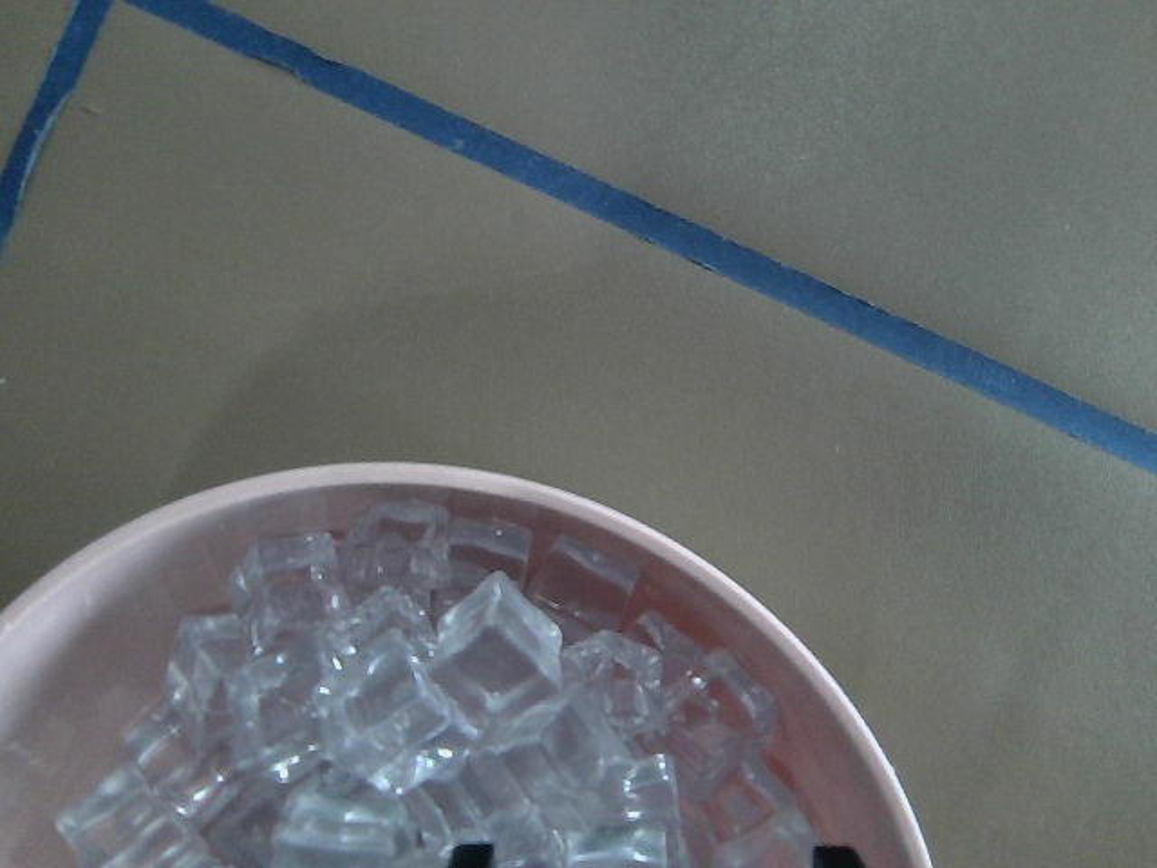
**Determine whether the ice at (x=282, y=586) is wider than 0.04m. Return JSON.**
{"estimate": false}

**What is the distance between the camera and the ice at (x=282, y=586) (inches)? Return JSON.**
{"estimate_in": 8}

